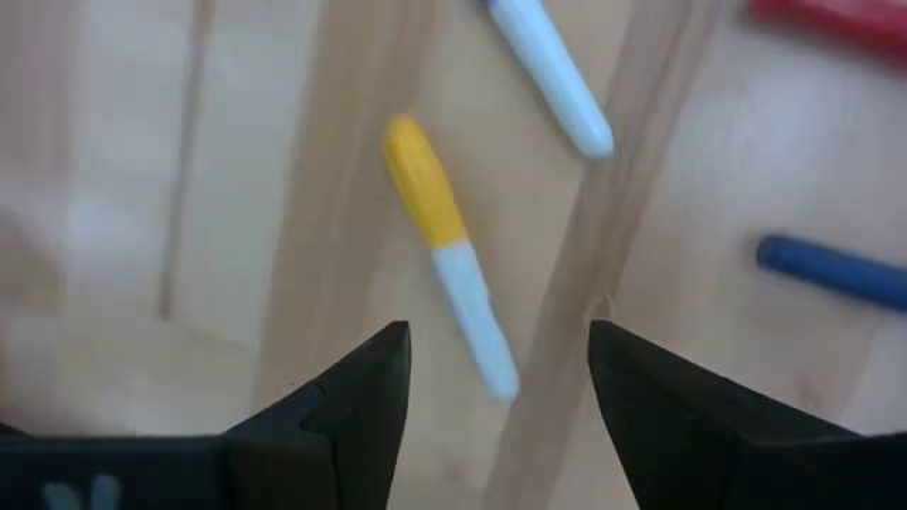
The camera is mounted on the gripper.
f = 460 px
Q: Edge to edge, how wide is the yellow-capped marker at column 417, row 172? Answer in a sentence.
A: In reality, the yellow-capped marker at column 417, row 172 is 1.2 centimeters wide.
Q: how long is the thing, the yellow-capped marker at column 417, row 172
Answer in a sentence.
A: At full length, the yellow-capped marker at column 417, row 172 measures close to 8.6 centimeters.
